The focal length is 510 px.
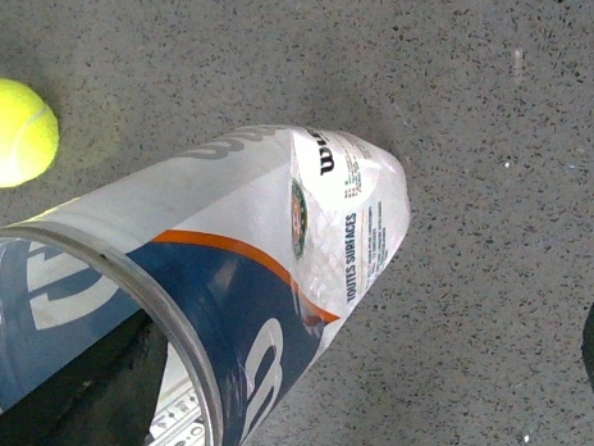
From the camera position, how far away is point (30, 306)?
0.407 feet

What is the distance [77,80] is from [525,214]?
11.82 inches

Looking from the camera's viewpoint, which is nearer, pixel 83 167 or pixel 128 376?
pixel 128 376

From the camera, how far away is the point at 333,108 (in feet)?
0.962

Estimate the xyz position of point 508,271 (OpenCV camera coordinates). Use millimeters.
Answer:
(118, 27, 279)

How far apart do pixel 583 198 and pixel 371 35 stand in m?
0.141

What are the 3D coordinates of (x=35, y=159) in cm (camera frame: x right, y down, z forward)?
(-16.9, -4.1, 33.8)

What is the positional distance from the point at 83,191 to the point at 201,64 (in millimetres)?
134

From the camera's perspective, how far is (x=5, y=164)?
1.070ft

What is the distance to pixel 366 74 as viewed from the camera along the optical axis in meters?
0.281

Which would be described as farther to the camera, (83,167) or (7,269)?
(83,167)

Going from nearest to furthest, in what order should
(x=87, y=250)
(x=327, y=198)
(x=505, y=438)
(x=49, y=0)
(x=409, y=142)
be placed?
(x=87, y=250)
(x=327, y=198)
(x=409, y=142)
(x=505, y=438)
(x=49, y=0)

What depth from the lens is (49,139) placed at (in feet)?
1.130

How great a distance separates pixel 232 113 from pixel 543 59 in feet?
0.586

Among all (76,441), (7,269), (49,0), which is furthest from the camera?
(49,0)

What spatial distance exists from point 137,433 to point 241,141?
0.317 feet

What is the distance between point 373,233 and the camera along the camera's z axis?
218 mm

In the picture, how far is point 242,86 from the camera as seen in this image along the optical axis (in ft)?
1.021

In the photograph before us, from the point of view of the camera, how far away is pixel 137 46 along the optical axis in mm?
330

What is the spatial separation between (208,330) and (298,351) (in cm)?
4.5

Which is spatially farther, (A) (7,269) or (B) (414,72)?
(B) (414,72)

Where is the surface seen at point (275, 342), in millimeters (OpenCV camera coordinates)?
(-5, 29, 123)

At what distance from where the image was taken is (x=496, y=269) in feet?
0.923
